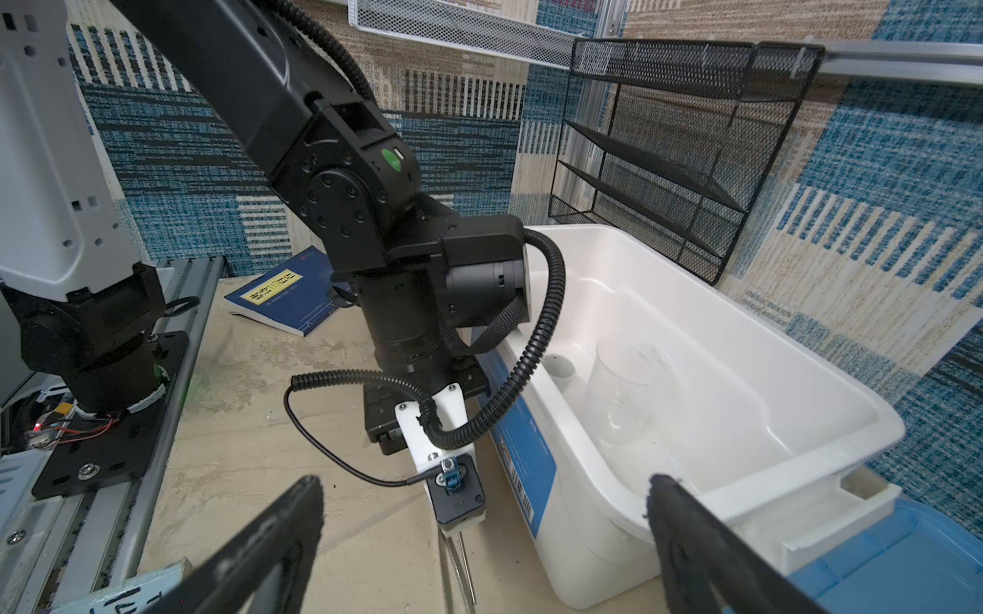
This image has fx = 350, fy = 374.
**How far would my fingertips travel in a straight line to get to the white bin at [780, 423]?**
32.8 cm

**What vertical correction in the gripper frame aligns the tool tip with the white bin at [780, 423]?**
down 13.3 cm

